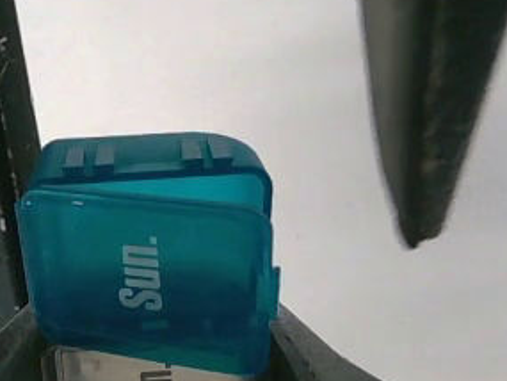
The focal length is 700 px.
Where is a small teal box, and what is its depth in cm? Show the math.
Location: (146, 228)
Endpoints: (24, 254), (271, 254)
Apparent size = 271 - 24 = 247 px
Physical size: about 4.2 cm
Depth = focal length * physical size / apparent size = 700 * 4.2 / 247 = 11.9 cm
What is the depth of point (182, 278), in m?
0.119
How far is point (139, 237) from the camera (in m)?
0.116
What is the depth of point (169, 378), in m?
0.129
